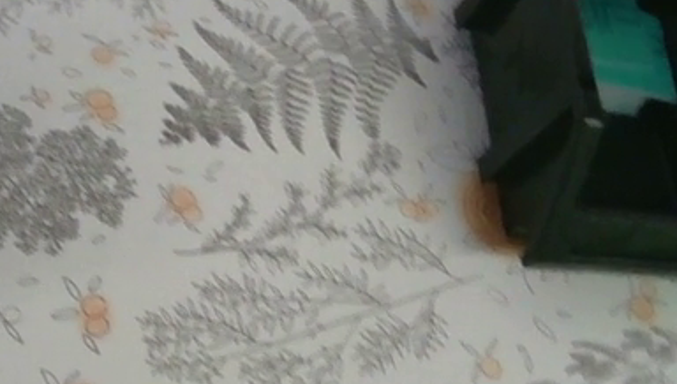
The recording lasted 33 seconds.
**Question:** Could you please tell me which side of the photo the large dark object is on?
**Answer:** The right side

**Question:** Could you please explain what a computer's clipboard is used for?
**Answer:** It temporarily holds copied or cut data so that it can be pasted elsewhere.

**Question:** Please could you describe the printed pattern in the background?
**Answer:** It shows grey fern leaves and leafy sprigs with small orange fruit-like shapes.

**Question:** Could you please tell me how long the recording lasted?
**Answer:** 33 seconds

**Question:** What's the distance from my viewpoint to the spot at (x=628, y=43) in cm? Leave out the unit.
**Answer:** 42

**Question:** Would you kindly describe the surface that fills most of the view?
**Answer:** It is a flat, pale surface that looks like cloth.

